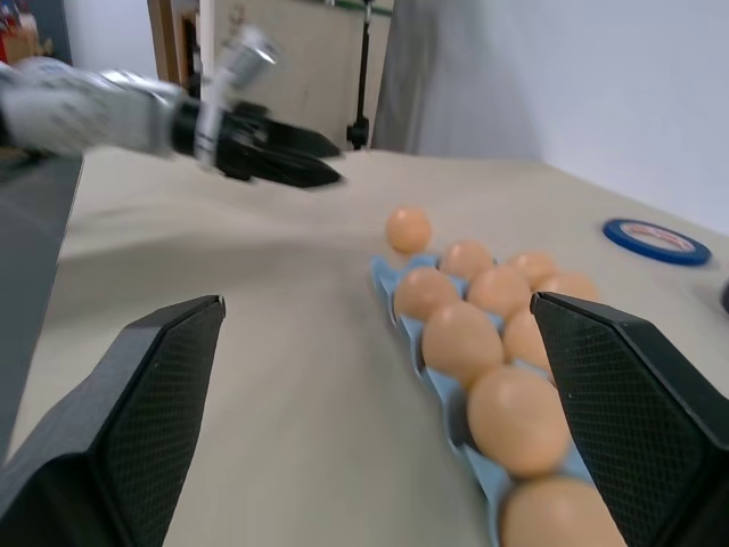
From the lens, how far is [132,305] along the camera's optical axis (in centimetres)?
29.7

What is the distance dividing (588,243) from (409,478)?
429mm

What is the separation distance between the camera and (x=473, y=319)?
242 mm

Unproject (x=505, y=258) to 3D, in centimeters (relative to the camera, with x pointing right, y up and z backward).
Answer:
(14.7, 1.3, -45.5)

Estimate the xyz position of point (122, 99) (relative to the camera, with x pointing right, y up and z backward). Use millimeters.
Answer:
(-175, 126, -331)

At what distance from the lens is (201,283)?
33.0 cm

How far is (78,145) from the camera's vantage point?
0.335 metres

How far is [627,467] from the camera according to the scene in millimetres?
70

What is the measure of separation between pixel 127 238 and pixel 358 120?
0.854 meters

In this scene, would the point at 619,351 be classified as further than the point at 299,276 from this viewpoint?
No

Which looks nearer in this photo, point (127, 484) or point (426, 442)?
point (127, 484)

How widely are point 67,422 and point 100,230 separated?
1.239ft

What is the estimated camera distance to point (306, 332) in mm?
296

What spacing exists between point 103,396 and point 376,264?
27.3 centimetres

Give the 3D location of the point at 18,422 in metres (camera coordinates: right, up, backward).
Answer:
(-0.155, -0.069, -0.203)

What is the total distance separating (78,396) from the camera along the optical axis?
0.061 m

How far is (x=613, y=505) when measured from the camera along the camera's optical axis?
73mm

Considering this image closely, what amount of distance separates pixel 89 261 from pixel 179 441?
315 millimetres

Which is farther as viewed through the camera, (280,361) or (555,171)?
(555,171)

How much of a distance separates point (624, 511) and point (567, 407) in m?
0.021

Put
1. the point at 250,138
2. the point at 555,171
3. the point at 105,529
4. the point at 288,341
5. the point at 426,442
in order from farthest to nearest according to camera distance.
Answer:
the point at 555,171 > the point at 250,138 > the point at 288,341 > the point at 426,442 > the point at 105,529

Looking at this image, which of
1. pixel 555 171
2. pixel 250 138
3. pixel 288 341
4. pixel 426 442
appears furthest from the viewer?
pixel 555 171

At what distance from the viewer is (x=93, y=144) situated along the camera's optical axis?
13.33 inches
